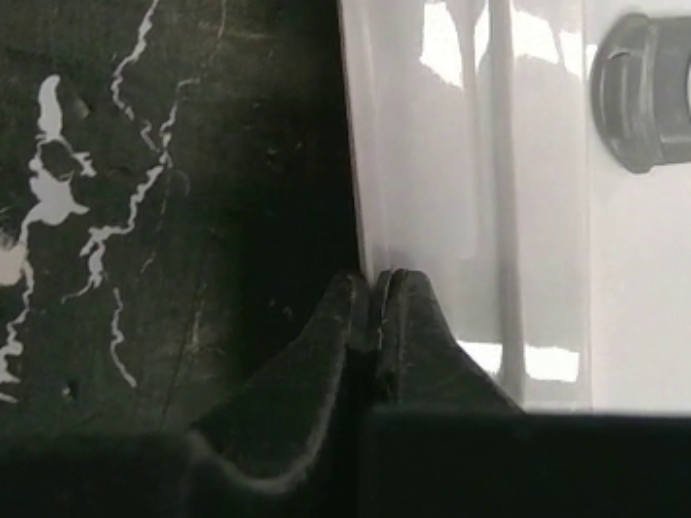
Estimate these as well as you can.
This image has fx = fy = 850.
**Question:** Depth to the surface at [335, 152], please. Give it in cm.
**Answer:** 15.5 centimetres

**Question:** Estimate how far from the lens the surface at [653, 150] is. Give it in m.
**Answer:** 0.155 metres

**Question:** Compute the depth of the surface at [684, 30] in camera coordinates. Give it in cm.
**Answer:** 14.9 centimetres

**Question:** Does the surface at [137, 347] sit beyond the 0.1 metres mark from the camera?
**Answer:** Yep

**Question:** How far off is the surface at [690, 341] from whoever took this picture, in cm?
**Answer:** 16.7 centimetres

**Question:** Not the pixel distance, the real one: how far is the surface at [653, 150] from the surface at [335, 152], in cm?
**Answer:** 6.0 centimetres

